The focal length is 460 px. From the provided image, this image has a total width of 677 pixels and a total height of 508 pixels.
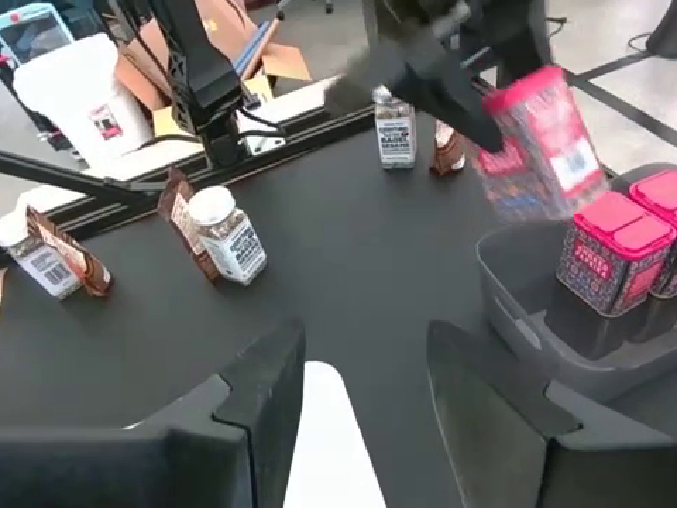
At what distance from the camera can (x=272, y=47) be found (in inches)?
95.63

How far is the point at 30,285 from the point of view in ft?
1.914

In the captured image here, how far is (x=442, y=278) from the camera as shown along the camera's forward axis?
1.516ft

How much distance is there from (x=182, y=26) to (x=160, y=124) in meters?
1.714

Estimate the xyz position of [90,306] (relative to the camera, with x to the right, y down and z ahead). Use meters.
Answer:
(-0.296, 0.063, 0.534)

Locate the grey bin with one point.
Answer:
(536, 305)

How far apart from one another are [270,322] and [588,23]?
2811 mm

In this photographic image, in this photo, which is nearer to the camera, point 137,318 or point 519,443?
point 519,443

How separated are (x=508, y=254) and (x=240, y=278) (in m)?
0.272

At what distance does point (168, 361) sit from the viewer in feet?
1.500

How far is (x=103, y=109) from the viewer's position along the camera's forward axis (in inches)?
82.54

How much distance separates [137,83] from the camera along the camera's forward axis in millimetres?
2134

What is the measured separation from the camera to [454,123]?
0.940ft

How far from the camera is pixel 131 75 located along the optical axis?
2116 mm

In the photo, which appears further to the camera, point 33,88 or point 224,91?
point 33,88

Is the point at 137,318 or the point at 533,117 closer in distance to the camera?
the point at 533,117

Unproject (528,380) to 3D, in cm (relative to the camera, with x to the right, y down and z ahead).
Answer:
(3.1, 2.1, 7.5)

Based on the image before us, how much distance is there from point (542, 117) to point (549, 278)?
0.201 m
